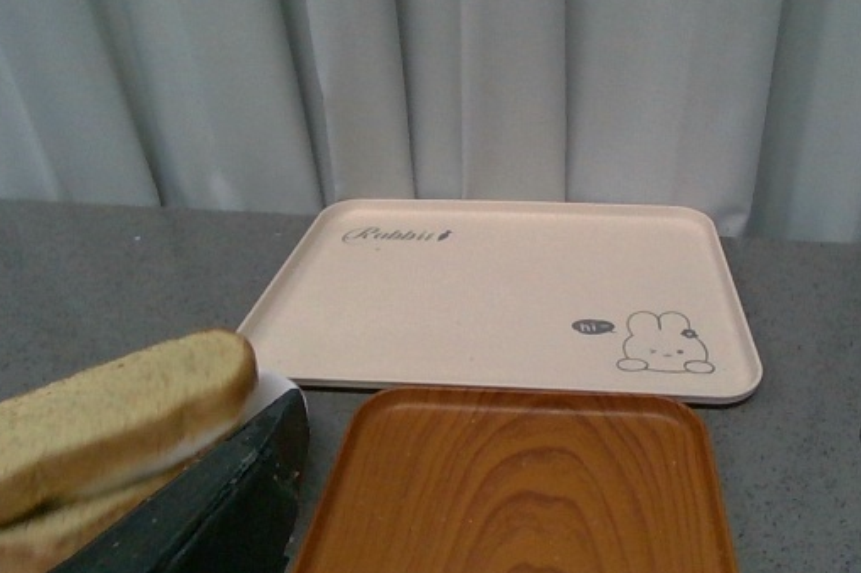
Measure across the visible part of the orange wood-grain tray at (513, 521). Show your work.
Real size ≈ 22.2 cm
Opposite edges: (313, 520), (724, 520)
Size in the image = 724 − 313 = 411 px
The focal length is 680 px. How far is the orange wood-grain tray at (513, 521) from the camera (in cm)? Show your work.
Depth = focal length × real size / size in the image = 680 × 22.2 / 411 = 36.7 cm
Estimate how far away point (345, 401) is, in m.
0.457
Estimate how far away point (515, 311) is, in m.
0.537
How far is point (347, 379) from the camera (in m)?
0.460
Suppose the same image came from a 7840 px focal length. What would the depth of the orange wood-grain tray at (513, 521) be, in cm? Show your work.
Depth = focal length × real size / size in the image = 7840 × 22.2 / 411 = 423.5 cm
